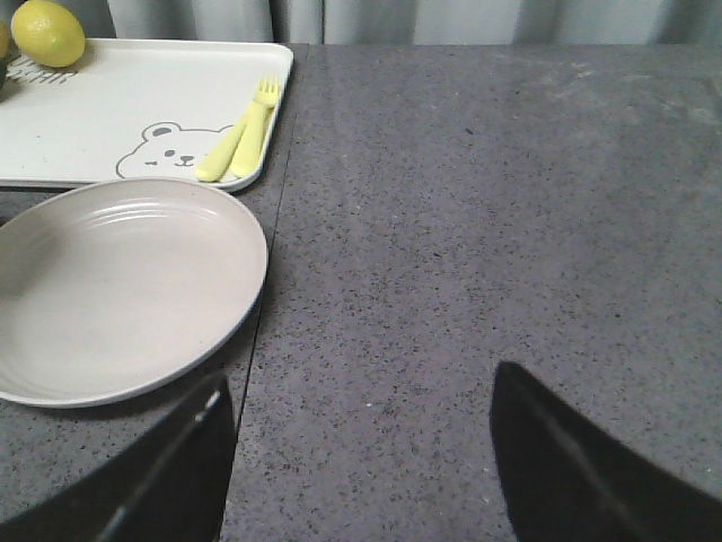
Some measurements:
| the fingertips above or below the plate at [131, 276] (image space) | below |
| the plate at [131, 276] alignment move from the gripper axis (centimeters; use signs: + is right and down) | -16, 8 |
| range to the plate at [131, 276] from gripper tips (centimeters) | 32 |
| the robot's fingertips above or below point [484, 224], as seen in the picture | below |
